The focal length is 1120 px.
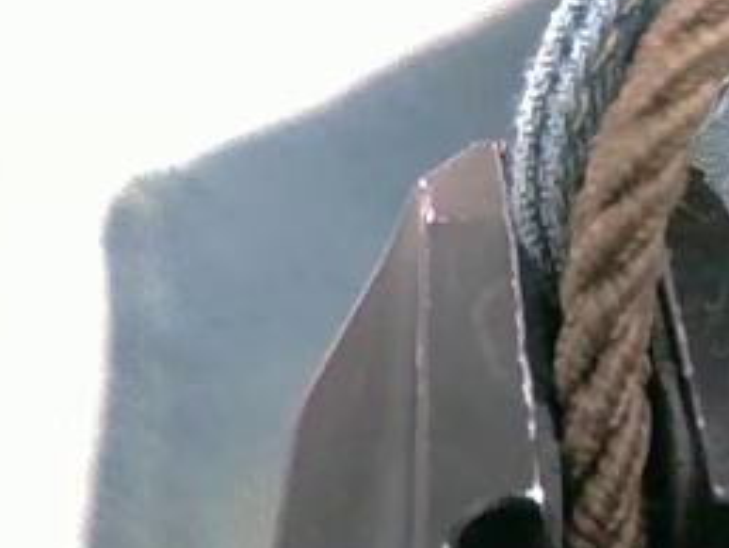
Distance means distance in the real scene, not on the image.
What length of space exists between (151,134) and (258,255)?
5.8cm

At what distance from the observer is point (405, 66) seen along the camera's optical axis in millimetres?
249

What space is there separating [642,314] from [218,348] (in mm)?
176

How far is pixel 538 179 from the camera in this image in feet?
0.231

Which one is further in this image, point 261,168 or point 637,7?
point 261,168

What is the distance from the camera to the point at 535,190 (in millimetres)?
71

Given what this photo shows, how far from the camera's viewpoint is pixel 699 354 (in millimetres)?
64

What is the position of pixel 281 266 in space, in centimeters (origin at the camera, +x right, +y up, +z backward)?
(-1.8, 0.2, -23.7)

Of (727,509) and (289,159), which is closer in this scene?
(727,509)

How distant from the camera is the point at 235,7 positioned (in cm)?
29.0

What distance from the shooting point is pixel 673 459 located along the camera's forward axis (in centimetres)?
6.4

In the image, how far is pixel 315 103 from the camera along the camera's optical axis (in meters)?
0.258

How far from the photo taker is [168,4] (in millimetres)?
305

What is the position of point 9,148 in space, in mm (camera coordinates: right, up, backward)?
(-96, 34, -307)

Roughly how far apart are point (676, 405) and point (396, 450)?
0.66 inches

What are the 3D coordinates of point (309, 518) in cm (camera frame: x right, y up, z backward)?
(-0.3, -1.3, -6.1)

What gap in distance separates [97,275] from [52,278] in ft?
0.049

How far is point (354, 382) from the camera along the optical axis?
6.5 centimetres

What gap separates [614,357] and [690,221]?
1.1cm

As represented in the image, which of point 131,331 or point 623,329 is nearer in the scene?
point 623,329

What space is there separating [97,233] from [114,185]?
1.4 cm
